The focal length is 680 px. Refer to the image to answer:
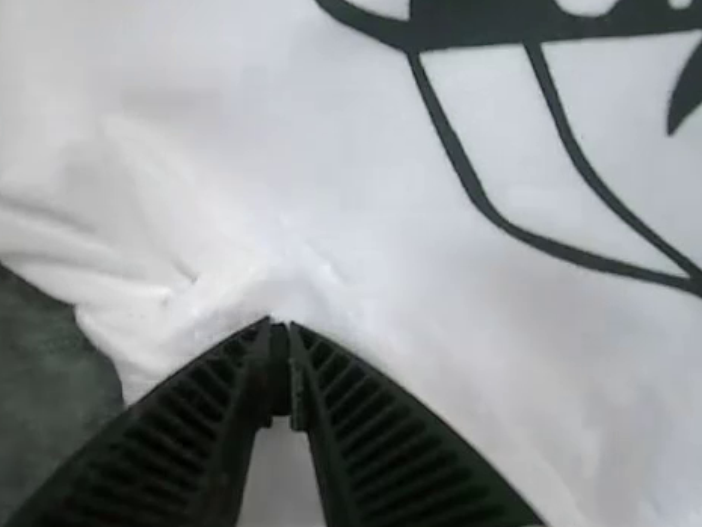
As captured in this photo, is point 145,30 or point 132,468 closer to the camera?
point 132,468

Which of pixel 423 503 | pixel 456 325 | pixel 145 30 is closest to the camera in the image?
pixel 423 503

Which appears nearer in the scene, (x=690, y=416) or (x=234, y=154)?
(x=234, y=154)

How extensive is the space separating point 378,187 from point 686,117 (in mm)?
64

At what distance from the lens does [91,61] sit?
0.120 metres

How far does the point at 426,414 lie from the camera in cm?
10.6

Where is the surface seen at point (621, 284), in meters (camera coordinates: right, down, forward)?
(0.057, 0.004, 0.148)

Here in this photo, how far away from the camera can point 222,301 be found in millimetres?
129

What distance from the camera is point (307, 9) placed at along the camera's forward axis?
0.417ft

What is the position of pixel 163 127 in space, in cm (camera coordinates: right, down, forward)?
(-3.5, -2.5, 12.5)

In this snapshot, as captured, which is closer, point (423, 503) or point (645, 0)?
point (423, 503)

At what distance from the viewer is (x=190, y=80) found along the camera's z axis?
124 millimetres

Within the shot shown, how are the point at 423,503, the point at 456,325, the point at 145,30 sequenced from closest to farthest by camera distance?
1. the point at 423,503
2. the point at 145,30
3. the point at 456,325

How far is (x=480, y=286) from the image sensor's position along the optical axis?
5.69 inches

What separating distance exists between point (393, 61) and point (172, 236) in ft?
0.177

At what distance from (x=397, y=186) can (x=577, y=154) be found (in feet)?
0.123

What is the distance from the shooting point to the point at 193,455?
96 mm

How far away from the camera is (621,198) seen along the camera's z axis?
5.68 inches

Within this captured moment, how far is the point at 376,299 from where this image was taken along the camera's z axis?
13.9cm

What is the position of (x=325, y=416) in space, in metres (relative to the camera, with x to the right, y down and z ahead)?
(-0.004, 0.024, 0.107)

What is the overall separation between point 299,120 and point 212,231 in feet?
0.089

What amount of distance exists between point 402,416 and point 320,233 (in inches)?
1.70

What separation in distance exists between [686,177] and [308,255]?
8.0 centimetres
